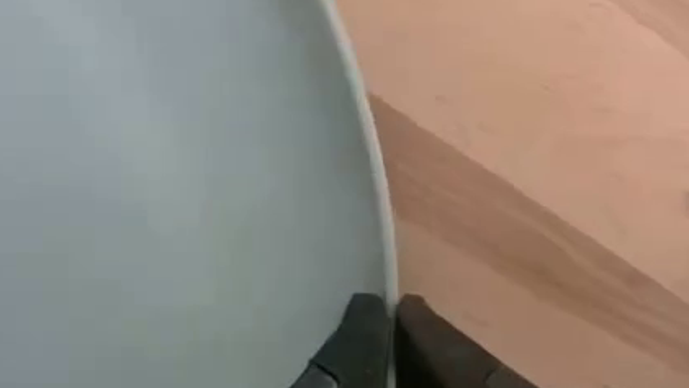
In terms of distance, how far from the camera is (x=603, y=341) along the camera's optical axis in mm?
114

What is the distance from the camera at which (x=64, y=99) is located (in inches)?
4.24

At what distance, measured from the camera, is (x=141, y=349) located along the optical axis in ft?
0.36

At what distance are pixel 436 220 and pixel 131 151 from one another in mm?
63

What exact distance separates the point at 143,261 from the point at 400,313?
5.4cm

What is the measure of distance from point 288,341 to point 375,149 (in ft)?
0.14

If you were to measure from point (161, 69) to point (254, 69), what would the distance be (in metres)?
0.02

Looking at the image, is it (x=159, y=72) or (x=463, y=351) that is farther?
(x=159, y=72)

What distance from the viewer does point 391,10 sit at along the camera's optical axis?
0.355 feet

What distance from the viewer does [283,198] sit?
110mm

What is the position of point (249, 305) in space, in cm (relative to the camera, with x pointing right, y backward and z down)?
(-2.0, -11.1, 2.3)

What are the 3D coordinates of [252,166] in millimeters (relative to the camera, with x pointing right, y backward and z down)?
(-19, -109, -6)

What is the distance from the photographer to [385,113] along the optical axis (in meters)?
0.11

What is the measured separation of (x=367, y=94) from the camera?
110mm

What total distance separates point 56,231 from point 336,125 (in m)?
0.06

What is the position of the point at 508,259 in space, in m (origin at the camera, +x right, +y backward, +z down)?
(0.035, -0.112, 0.014)

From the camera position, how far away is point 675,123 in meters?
0.11

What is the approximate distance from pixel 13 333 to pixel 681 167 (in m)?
0.15

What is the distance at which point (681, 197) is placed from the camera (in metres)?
0.11

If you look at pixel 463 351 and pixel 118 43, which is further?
pixel 118 43

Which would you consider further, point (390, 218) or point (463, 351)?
point (390, 218)
